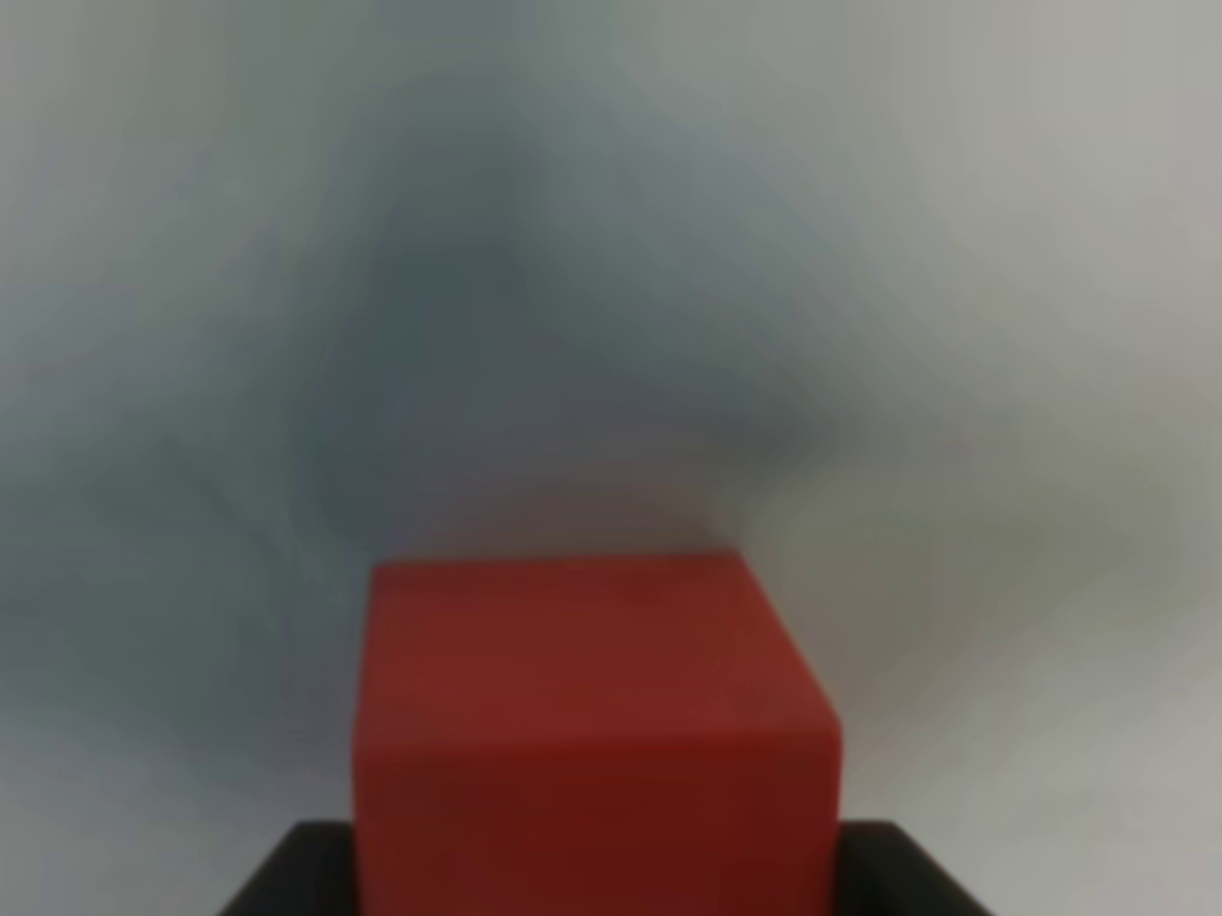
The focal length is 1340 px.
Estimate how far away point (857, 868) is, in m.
0.11
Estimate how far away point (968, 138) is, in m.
0.13
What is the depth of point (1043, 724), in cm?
15.6
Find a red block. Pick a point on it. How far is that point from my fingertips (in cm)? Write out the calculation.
Where the fingertips would meet: pixel (612, 868), depth ≈ 12.4 cm
Red block: pixel (599, 737), depth ≈ 10.6 cm
Forward = object depth - fingertip depth = 10.6 - 12.4 = -1.8 cm
Right of the fingertips ≈ -0.1 cm
Down from the fingertips ≈ -1.5 cm
Total distance = √(forward² + right² + down²) = √((-1.8)² + (-0.1)² + (-1.5)²) = 2.3 cm
